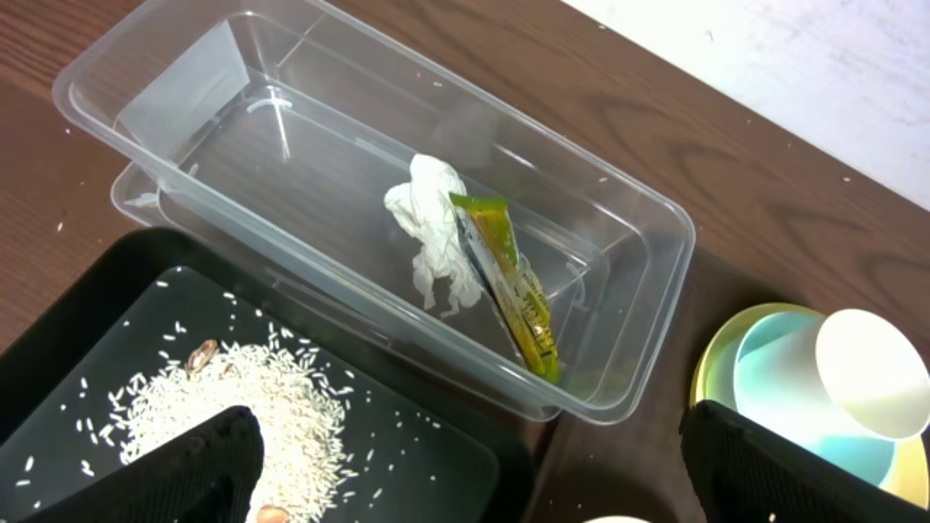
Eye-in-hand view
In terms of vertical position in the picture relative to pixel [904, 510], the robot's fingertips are further up.
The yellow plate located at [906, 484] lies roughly 16.5 inches from the fingertips.
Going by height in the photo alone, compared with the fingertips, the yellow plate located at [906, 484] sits lower.
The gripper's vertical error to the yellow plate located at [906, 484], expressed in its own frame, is 8.7 inches down.
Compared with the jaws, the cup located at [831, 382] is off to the right.
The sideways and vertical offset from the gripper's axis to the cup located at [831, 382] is 8.1 inches right and 4.1 inches down.
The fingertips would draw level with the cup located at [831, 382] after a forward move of 5.3 inches.
